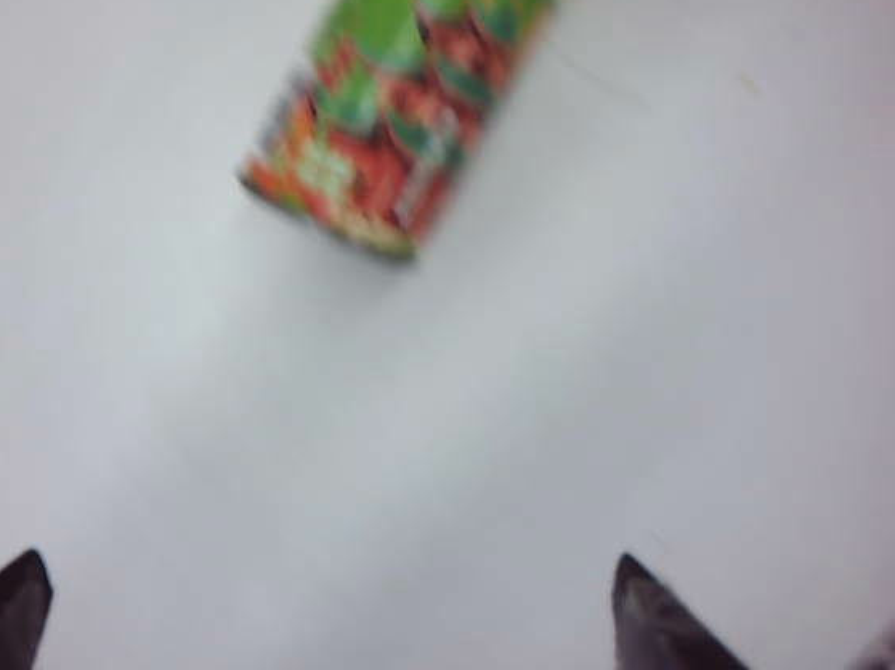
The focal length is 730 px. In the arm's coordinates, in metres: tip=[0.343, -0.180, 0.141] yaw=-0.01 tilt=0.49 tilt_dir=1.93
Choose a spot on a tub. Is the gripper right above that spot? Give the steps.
Tub: at (413, 79)
Going straight down, the gripper lands at: (462, 367)
Gap right in the picture: about -0.010 m
Gap up in the picture: about 0.092 m
Picture right, in the arm's axes = (cos(yaw), sin(yaw)) = (cos(-0.01), sin(-0.01)) = (1.000, -0.010)
Picture up, in the arm's axes = (-sin(yaw), cos(yaw)) = (0.010, 1.000)
Move = gap right * picture right + gap up * picture up = -0.010 * (1.000, -0.010) + 0.092 * (0.010, 1.000) = (-0.009, 0.092) m
New position = tip + move = (0.343, -0.180) + (-0.009, 0.092) = (0.334, -0.088) m
Length of the move = sqrt((-0.009)^2 + 0.092^2) = 0.092 m
Lined up (within 0.02 m)? 0.092 >= 0.02, so no
